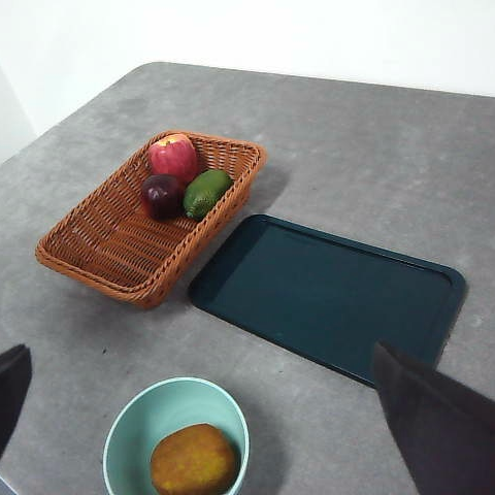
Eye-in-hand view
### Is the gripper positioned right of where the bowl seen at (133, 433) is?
Yes.

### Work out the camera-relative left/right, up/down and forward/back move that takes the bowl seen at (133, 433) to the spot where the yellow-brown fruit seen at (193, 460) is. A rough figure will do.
Right 54 millimetres, then down 5 millimetres, then back 42 millimetres.

